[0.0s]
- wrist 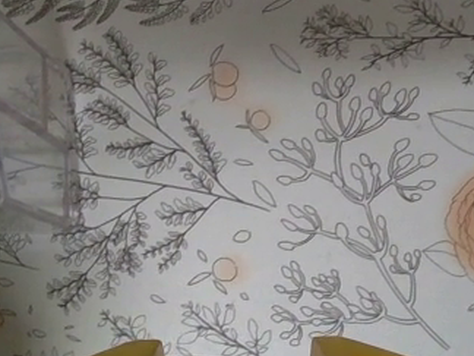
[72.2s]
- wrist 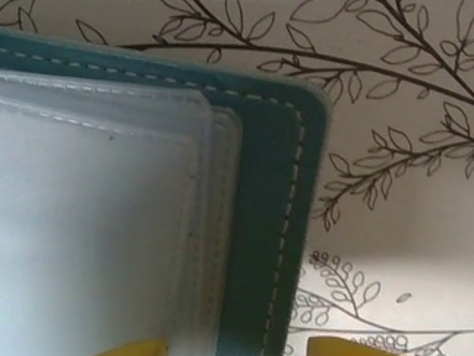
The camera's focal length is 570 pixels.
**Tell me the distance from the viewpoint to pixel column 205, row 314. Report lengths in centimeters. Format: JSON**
{"answer_cm": 9.9}

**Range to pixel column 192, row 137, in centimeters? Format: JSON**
{"answer_cm": 8.7}

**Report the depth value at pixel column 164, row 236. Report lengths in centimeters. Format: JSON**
{"answer_cm": 9.3}

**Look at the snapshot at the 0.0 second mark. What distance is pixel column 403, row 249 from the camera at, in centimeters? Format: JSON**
{"answer_cm": 19.7}

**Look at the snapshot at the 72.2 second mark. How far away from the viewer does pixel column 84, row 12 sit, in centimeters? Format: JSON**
{"answer_cm": 9.1}

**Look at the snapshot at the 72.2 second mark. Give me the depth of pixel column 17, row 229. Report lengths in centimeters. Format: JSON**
{"answer_cm": 9.2}

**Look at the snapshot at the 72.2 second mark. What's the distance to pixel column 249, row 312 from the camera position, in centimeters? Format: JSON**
{"answer_cm": 9.8}

